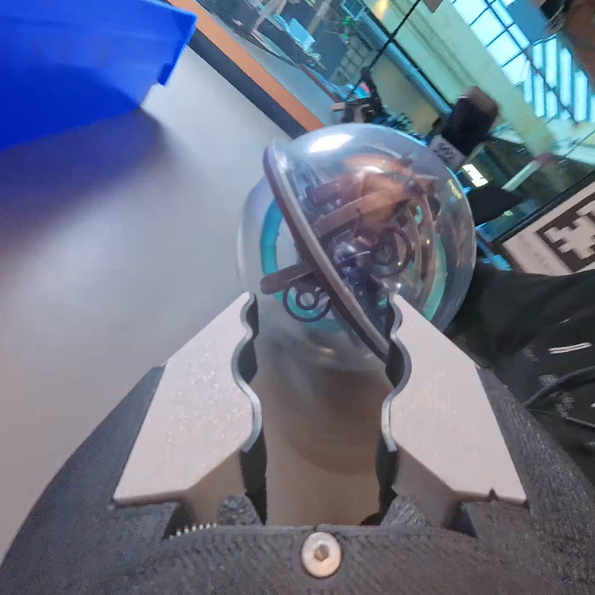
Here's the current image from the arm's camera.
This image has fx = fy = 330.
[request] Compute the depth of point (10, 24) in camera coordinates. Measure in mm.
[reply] 163 mm
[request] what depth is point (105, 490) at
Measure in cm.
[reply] 6.2 cm
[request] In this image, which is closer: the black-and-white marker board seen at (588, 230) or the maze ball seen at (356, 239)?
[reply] the maze ball
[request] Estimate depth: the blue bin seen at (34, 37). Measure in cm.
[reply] 18.0 cm
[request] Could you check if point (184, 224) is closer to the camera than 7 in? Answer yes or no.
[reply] no
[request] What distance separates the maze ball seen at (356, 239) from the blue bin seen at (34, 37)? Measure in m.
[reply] 0.180 m
